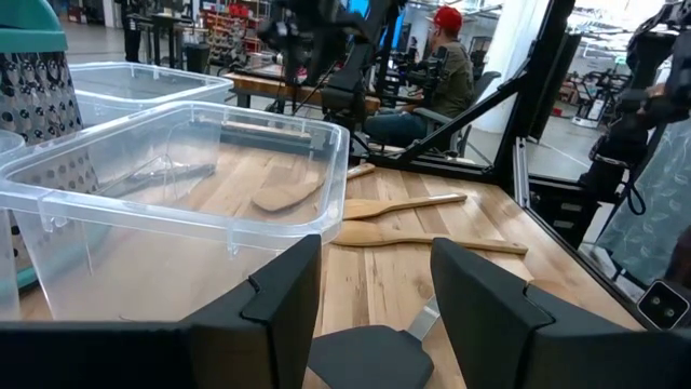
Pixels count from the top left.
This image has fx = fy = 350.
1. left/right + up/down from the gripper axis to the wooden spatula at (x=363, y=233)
right: 1.1 centimeters, down: 16.6 centimeters
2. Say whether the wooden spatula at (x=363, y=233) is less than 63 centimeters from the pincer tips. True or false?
true
